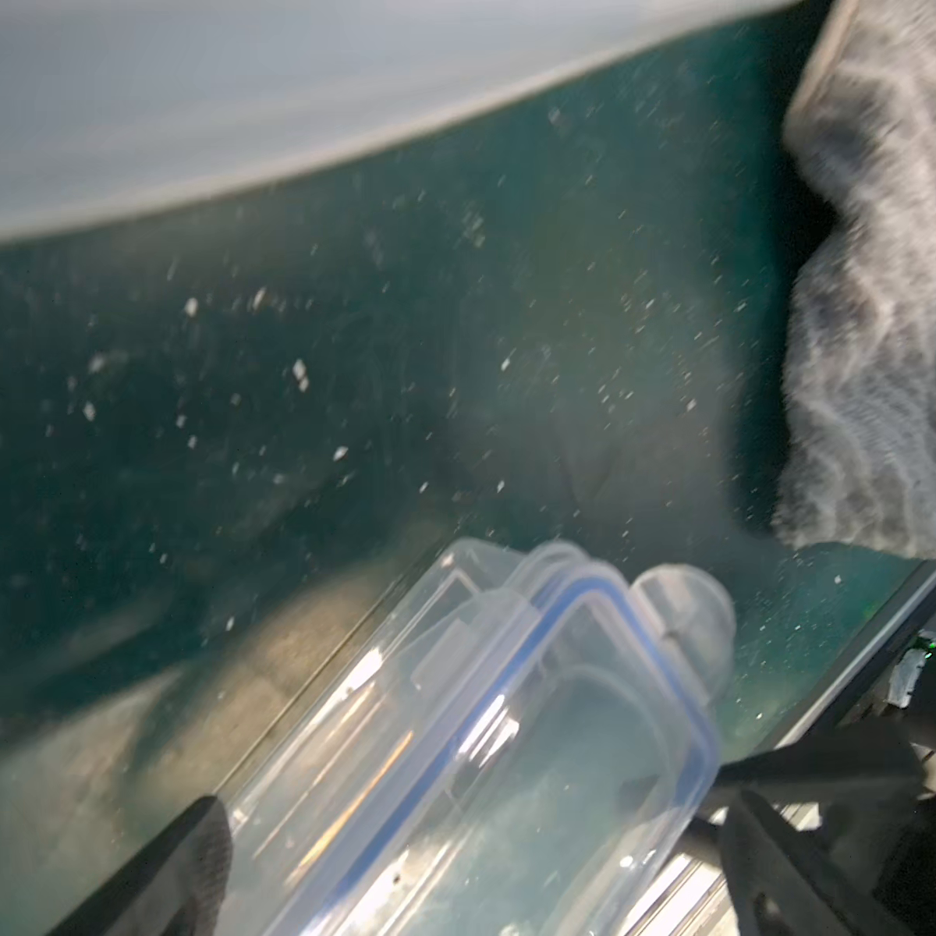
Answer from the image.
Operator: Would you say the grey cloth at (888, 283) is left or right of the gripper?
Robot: Right.
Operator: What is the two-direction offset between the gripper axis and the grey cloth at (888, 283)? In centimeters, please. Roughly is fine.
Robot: Right by 15 centimeters / up by 7 centimeters.
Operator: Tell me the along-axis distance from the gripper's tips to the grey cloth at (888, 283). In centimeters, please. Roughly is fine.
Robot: Approx. 14 centimeters.
